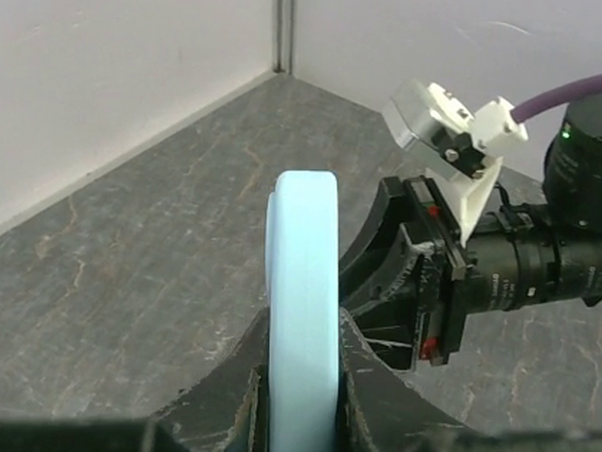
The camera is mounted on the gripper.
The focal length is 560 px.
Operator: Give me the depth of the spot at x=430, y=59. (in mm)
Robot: Depth: 825 mm.
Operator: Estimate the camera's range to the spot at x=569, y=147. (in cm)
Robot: The depth is 27.3 cm.
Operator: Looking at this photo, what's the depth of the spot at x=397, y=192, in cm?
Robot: Looks like 30.8 cm.
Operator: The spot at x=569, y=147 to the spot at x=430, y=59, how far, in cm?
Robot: ~59.0 cm
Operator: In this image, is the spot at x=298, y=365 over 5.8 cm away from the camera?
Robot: Yes
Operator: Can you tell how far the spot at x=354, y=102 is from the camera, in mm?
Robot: Roughly 951 mm from the viewpoint.
